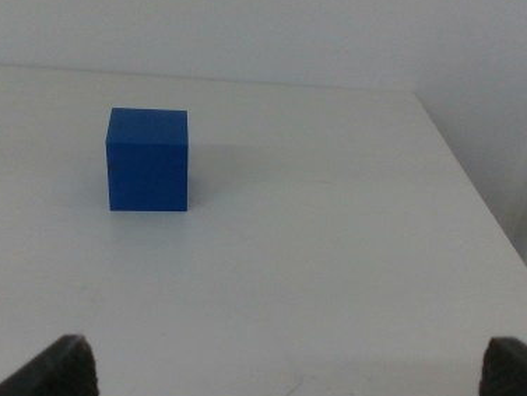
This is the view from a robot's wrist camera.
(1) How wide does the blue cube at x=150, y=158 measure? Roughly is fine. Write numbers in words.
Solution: Two inches
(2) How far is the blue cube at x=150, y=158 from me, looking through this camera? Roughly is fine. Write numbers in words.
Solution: Sixteen inches
